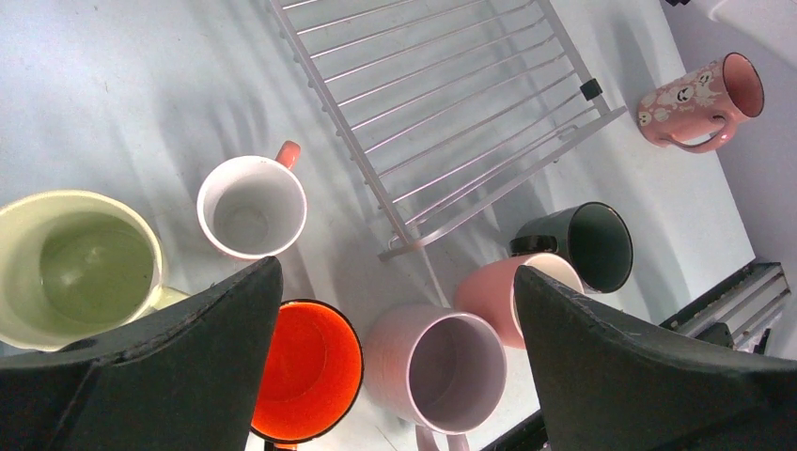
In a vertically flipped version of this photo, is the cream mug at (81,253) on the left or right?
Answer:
left
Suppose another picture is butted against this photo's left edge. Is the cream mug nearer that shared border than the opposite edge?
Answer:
yes
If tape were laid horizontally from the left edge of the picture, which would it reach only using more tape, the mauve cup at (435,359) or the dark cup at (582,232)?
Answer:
the dark cup
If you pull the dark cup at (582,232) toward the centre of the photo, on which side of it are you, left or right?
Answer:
left
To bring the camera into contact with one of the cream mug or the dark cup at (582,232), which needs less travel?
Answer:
the cream mug
